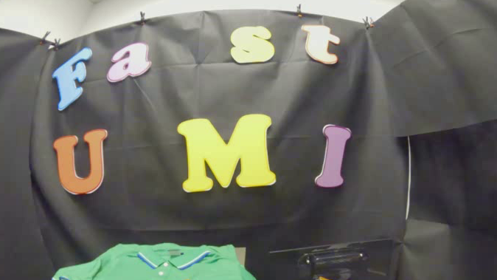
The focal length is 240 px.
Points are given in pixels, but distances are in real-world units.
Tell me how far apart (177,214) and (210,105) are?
502 mm

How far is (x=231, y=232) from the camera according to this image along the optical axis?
860 millimetres

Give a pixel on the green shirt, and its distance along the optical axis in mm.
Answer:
[156, 277], 349 mm

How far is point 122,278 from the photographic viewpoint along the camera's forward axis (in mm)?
326

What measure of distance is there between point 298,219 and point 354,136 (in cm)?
46.3

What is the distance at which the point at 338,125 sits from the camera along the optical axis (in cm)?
93.5

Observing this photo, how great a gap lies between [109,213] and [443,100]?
4.511ft

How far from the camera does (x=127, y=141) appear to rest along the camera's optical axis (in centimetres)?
88.2

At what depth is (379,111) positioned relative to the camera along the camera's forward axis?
0.93 meters

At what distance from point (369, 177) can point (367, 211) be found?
0.17 m

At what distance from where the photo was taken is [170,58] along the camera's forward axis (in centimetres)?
93.5

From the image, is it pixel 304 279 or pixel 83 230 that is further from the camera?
pixel 83 230

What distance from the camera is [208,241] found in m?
0.85

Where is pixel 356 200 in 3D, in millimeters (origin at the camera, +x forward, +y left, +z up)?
(887, -451, -271)

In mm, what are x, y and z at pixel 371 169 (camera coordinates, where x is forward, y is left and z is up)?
(897, -517, -120)

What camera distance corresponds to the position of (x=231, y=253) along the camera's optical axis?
492 mm

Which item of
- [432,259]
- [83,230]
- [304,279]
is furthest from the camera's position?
[83,230]

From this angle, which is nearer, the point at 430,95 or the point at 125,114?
the point at 430,95
